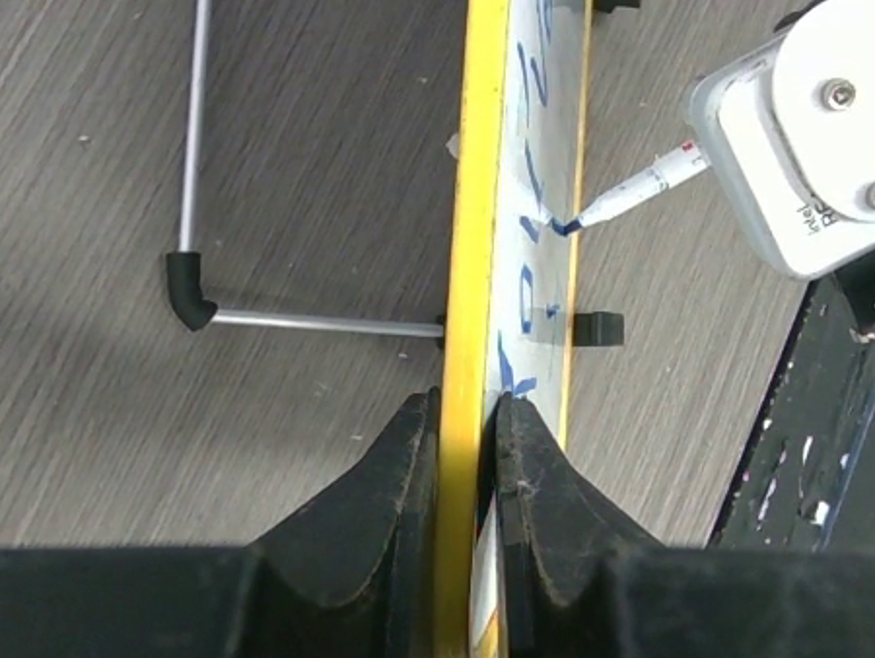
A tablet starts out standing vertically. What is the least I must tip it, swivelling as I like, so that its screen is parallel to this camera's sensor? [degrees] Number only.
67
